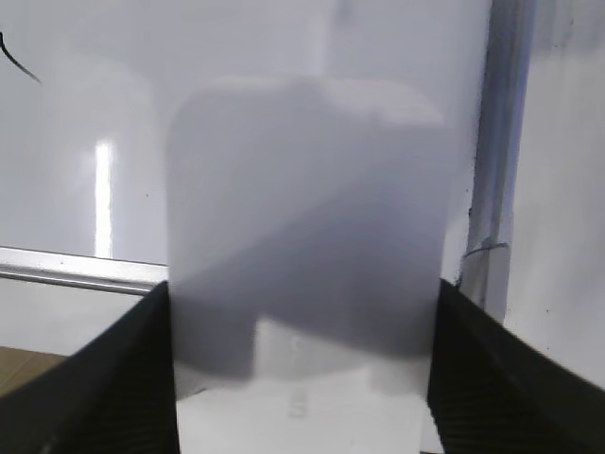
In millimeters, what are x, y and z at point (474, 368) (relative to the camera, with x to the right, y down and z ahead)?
(31, 29, 86)

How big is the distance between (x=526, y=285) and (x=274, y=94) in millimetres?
188

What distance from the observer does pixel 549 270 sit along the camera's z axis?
23.0 cm

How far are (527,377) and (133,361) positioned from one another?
67mm

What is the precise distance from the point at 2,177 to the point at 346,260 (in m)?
0.24

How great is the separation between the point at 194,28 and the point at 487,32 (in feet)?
0.47

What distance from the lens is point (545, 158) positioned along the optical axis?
0.730ft

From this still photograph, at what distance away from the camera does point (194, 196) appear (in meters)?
0.10

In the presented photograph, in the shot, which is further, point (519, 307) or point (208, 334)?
point (519, 307)

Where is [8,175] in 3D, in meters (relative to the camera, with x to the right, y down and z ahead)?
(-0.167, -0.019, 0.264)

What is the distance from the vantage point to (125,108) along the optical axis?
24.7 cm

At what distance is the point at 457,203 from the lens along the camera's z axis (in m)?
0.23

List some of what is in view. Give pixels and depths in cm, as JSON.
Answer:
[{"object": "eraser", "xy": [302, 237], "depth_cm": 10.3}]

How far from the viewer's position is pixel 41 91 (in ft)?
0.83

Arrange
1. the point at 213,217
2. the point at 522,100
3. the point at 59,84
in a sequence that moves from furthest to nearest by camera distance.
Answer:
1. the point at 59,84
2. the point at 522,100
3. the point at 213,217

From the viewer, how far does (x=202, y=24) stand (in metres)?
0.23

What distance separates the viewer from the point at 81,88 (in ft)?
0.82

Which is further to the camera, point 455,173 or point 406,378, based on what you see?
point 455,173
